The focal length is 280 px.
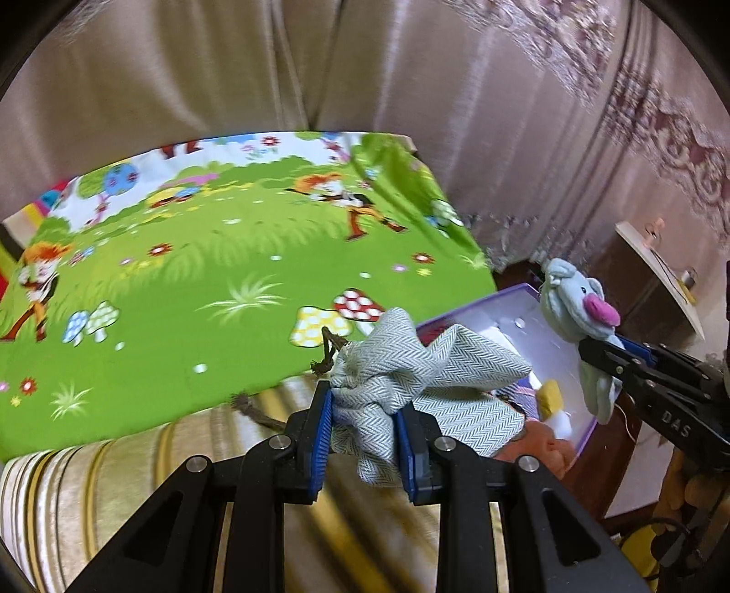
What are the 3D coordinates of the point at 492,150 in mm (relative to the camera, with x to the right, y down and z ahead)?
(426, -531, 716)

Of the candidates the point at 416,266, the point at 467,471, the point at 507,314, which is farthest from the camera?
the point at 507,314

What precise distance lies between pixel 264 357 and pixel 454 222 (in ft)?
1.259

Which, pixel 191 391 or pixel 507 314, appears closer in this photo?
pixel 191 391

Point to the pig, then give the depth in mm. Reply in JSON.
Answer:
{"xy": [580, 310], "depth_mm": 126}

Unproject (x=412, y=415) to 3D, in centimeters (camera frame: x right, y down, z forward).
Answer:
(1.8, 3.4, 9.2)

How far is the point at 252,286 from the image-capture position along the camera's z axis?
320 mm

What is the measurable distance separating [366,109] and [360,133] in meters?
0.097

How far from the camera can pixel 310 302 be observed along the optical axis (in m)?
0.319

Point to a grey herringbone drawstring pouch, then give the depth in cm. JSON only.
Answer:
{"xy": [424, 379], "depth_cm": 9.7}

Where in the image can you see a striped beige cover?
(114, 484)

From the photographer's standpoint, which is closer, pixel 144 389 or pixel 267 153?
pixel 144 389

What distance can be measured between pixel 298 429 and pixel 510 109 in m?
0.965

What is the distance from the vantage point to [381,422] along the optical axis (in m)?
0.091

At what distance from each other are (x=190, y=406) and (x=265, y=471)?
0.202m

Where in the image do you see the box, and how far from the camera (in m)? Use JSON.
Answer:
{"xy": [475, 310], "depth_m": 0.378}

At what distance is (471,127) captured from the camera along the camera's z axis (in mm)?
650

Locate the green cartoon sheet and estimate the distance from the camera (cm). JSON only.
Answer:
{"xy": [205, 274], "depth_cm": 31.9}

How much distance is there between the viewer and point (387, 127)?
2.103 feet

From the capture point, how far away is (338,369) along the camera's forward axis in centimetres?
11.1

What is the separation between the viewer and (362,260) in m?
0.384

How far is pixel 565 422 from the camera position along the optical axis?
32.4 cm
